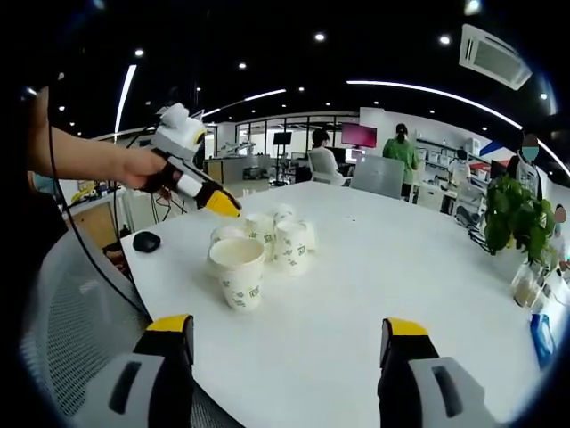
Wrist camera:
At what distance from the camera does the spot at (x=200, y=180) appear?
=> 0.237 metres
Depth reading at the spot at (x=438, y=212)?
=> 0.838 metres
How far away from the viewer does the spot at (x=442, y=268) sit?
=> 0.342 metres
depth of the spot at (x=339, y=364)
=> 0.174 metres
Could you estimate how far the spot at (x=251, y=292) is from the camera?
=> 0.241 metres
